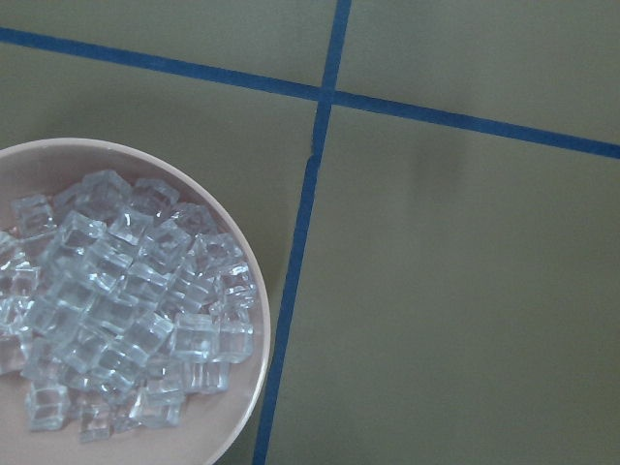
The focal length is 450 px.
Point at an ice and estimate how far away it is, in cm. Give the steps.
Pixel: (48, 397)
Opposite edges: (46, 382), (46, 429)
Span in pixels = 429 - 382 = 47 px
Actual span ≈ 3.0 cm
Distance from the camera = focal length * actual span / span in pixels = 450 * 3.0 / 47 = 28.7 cm
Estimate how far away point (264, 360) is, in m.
0.239
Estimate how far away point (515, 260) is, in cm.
33.7
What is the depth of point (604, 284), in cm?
34.1
